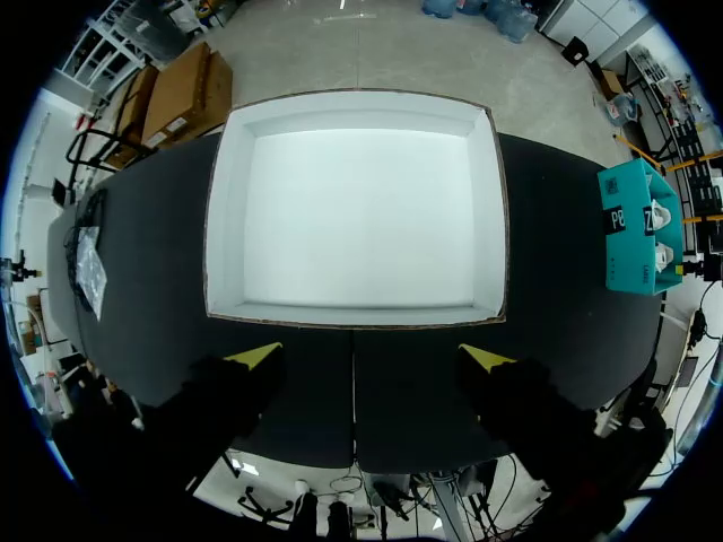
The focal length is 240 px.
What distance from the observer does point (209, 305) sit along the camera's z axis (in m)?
0.253

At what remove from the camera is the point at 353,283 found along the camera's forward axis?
1.156 feet

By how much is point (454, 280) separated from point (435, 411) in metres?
0.240

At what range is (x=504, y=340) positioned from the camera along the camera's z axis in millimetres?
354

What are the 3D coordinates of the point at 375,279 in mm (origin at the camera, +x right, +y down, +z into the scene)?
(13, 21, 352)

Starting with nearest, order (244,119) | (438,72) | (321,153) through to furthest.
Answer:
(244,119) < (321,153) < (438,72)

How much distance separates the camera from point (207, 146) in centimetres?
35.2

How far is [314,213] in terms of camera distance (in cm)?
35.1

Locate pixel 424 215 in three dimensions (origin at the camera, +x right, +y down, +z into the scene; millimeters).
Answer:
(87, -77, 350)

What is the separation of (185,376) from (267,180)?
44.6 cm

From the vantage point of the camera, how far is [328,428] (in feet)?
1.177

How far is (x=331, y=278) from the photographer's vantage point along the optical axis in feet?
1.156

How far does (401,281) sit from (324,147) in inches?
9.70

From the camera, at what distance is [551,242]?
34.9 cm

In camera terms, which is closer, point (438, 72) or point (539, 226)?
point (539, 226)

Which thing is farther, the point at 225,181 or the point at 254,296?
the point at 254,296

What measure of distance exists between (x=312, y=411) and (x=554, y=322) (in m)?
0.488

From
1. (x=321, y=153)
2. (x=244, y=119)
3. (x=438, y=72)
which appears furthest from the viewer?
(x=438, y=72)

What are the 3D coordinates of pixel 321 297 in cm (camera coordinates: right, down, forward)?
(-6.9, 4.8, 35.3)

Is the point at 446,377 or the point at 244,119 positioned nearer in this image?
the point at 244,119

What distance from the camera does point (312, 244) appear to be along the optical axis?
0.352 metres

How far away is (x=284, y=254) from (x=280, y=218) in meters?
0.057

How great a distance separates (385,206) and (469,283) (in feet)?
0.585
